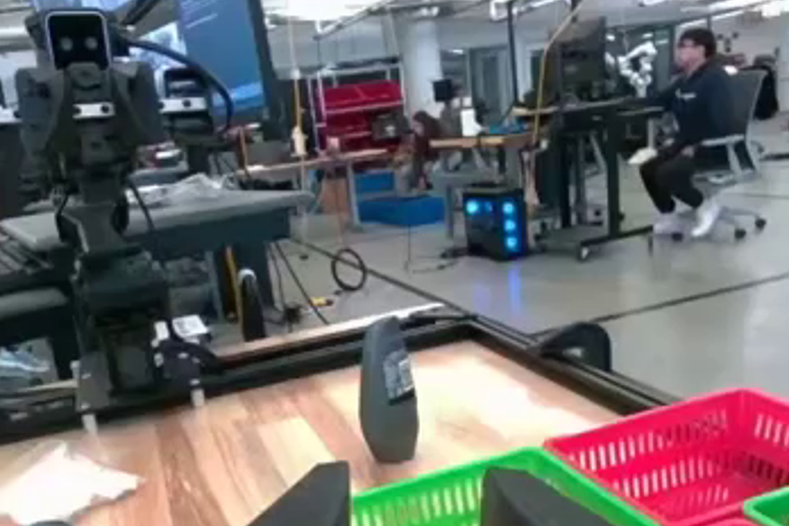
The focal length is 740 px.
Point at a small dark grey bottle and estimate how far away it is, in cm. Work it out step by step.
Position in the image: (391, 391)
Opposite edges: (388, 318), (388, 461)
Apparent size = 461 - 318 = 143 px
Physical size: about 10.8 cm
Distance = focal length * physical size / apparent size = 740 * 10.8 / 143 = 55.9 cm
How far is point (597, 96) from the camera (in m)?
4.647
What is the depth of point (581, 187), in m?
5.098
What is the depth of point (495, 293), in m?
4.430
